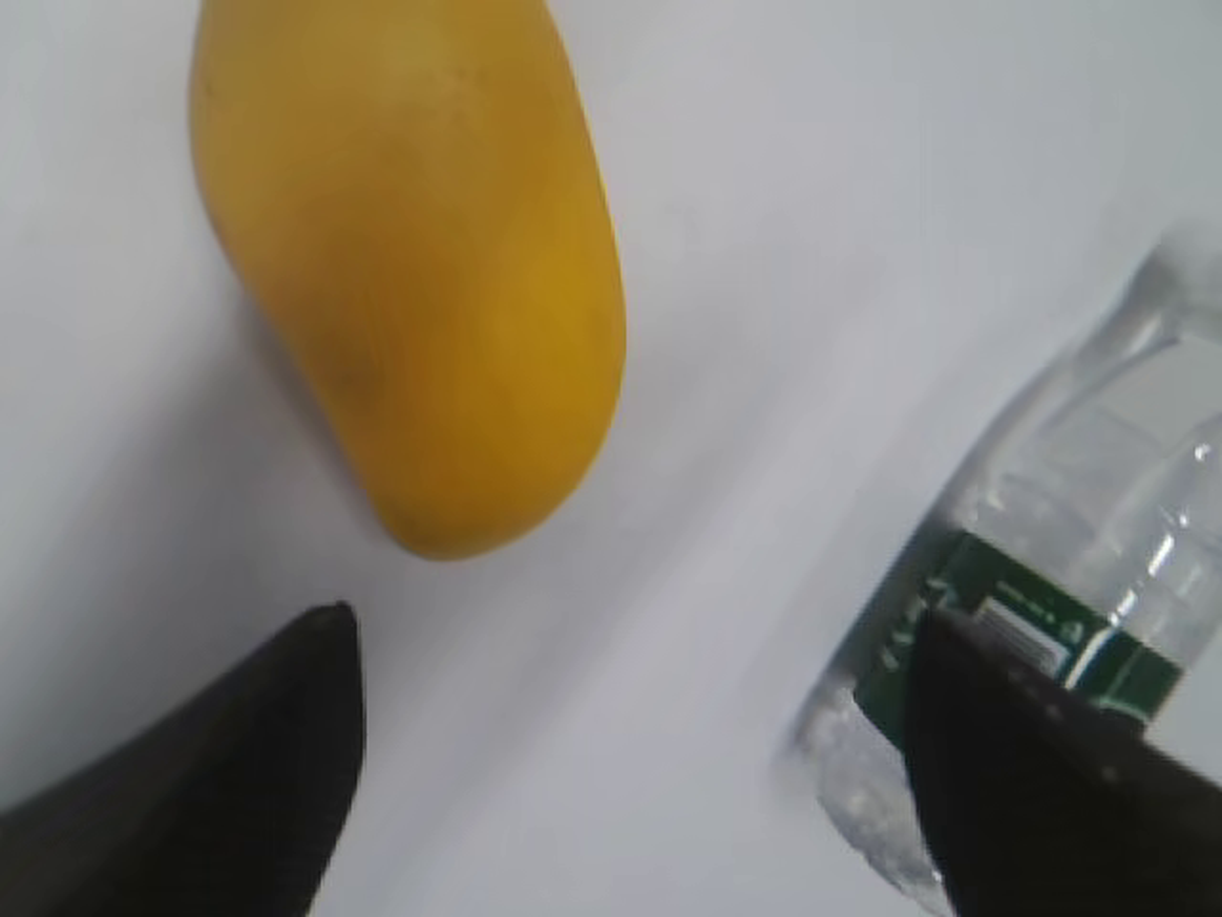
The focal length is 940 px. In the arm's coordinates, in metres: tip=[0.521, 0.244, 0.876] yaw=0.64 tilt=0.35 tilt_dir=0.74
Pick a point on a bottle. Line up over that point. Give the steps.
Bottle: at (1072, 535)
Going straight down, the gripper lands at: (519, 520)
Error right in the picture ≈ 0.131 m
Error up in the picture ≈ -0.023 m
Picture right, in the arm's axes = (cos(yaw), sin(yaw)) = (cos(0.64), sin(0.64)) = (0.802, 0.597)
Picture up, in the arm's axes = (-sin(yaw), cos(yaw)) = (-0.597, 0.802)
Move = error right × picture right + error up × picture up = 0.131 × (0.802, 0.597) + (-0.023) × (-0.597, 0.802) = (0.119, 0.060) m
New position = tip + move = (0.521, 0.244) + (0.119, 0.060) = (0.640, 0.304) m
Distance to move = √(0.119² + 0.060²) = 0.133 m
Lined up before moving (within 0.02 m)? 0.133 ≥ 0.02, so no
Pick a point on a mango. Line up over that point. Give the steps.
Mango: at (396, 167)
Going straight down, the gripper lands at: (519, 520)
Error right in the picture ≈ -0.019 m
Error up in the picture ≈ 0.063 m
Picture right, in the arm's axes = (cos(yaw), sin(yaw)) = (cos(0.64), sin(0.64)) = (0.802, 0.597)
Picture up, in the arm's axes = (-sin(yaw), cos(yaw)) = (-0.597, 0.802)
Move = error right × picture right + error up × picture up = -0.019 × (0.802, 0.597) + 0.063 × (-0.597, 0.802) = (-0.053, 0.039) m
New position = tip + move = (0.521, 0.244) + (-0.053, 0.039) = (0.468, 0.283) m
Distance to move = √((-0.053)² + 0.039²) = 0.066 m
Lined up before moving (within 0.02 m)? 0.066 ≥ 0.02, so no
